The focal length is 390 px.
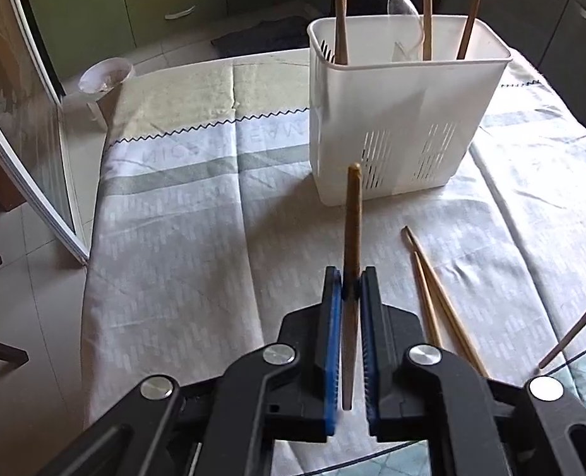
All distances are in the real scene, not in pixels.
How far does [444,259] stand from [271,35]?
1.695 metres

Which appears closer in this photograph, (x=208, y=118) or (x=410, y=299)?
(x=410, y=299)

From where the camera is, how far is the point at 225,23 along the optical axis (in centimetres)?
165.5

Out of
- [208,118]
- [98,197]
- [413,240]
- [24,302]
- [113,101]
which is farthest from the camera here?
[24,302]

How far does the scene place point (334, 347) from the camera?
0.090 metres

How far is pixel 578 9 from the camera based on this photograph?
616 millimetres

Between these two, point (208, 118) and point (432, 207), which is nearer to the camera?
point (432, 207)

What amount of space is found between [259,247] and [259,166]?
0.289 feet

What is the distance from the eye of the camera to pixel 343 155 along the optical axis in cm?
28.7

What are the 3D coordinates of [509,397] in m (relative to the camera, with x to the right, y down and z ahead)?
(0.046, 0.037, 0.071)

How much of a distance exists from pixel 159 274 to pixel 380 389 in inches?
10.90

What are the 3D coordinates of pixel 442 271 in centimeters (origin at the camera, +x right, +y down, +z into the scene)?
(12.7, 3.1, 31.5)

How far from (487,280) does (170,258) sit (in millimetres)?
275

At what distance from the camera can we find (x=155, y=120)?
41.1cm

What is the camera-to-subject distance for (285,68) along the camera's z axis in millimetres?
455

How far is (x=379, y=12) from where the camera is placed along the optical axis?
50.69 inches

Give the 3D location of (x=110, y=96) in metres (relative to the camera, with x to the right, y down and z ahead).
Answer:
(-0.263, -0.187, 0.479)

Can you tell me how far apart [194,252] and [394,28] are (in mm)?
244

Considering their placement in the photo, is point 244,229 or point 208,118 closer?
point 244,229

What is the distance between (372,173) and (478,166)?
145 mm

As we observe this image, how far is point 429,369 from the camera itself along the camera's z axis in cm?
7.5

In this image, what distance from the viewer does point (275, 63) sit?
18.07 inches

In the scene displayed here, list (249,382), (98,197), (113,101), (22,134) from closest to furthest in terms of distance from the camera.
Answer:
1. (249,382)
2. (98,197)
3. (113,101)
4. (22,134)
